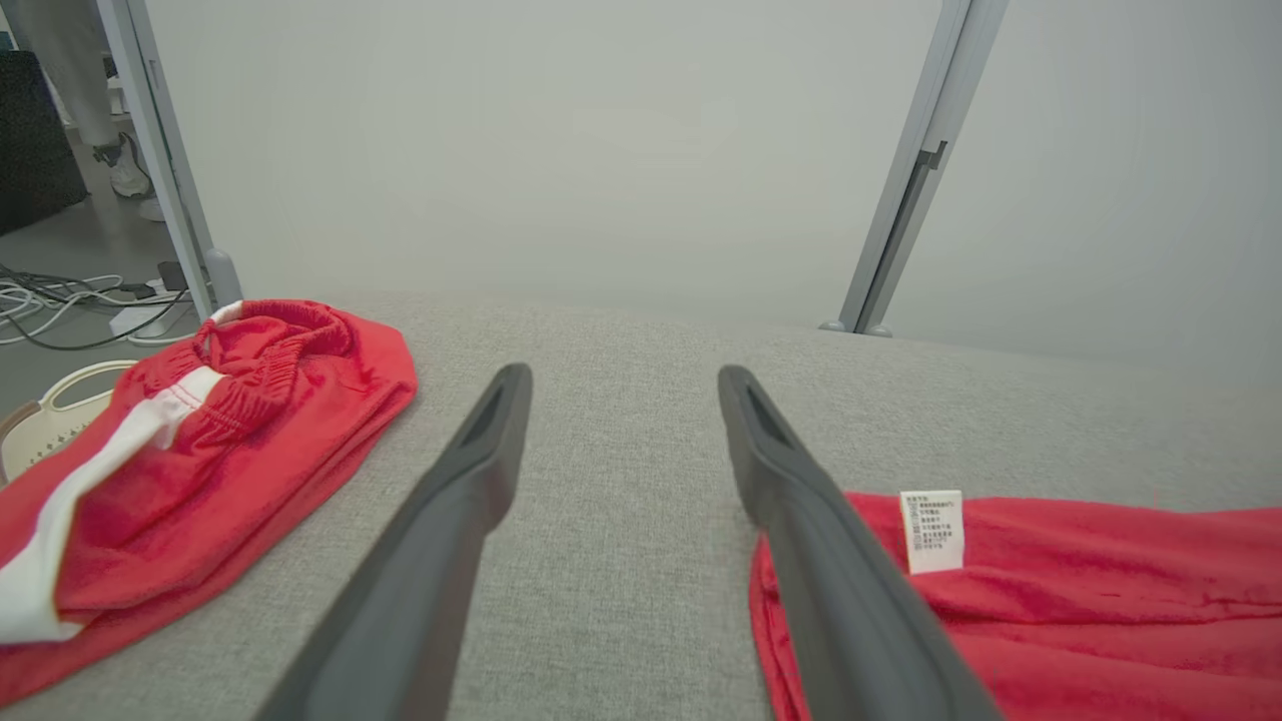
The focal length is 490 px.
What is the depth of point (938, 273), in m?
0.683
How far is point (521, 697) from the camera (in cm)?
16.4
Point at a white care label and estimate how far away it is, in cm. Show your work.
Location: (932, 507)
Edge pixels: (930, 491), (935, 571)
Apparent size = √((935 - 930)² + (571 - 491)²) = 80 px
Physical size ≈ 3.3 cm
Distance from the camera = focal length × physical size / apparent size = 490 × 3.3 / 80 = 20.2 cm
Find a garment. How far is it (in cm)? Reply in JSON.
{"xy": [242, 422], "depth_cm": 21.5}
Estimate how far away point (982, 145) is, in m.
0.594
